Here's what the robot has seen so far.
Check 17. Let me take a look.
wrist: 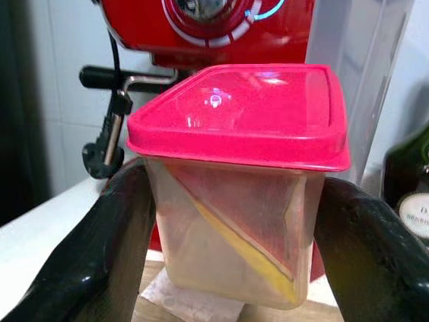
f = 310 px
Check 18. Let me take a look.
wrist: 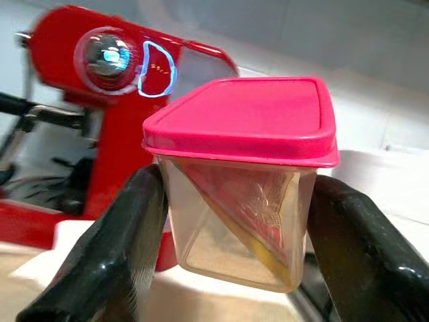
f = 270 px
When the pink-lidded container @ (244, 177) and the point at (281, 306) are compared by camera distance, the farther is the point at (281, 306).
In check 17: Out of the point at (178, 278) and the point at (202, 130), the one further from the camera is the point at (178, 278).
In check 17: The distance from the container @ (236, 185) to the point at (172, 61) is 7.6 in.
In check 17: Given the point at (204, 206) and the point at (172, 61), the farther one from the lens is the point at (172, 61).
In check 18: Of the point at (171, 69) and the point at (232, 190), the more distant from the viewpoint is the point at (171, 69).
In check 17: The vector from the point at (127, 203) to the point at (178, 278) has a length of 2.0 in.
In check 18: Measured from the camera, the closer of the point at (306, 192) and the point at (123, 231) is the point at (123, 231).
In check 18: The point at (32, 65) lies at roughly 11.8 in from the camera.
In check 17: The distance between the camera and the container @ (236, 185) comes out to 3.5 in.
